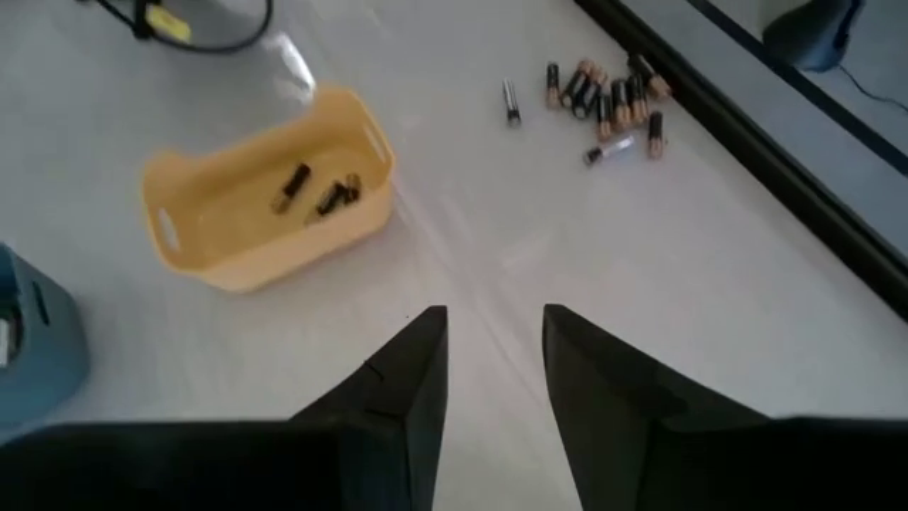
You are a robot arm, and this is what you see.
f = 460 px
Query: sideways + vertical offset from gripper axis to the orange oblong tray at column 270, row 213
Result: left by 150 mm, then down by 36 mm
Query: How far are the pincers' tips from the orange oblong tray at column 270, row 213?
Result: 285 mm
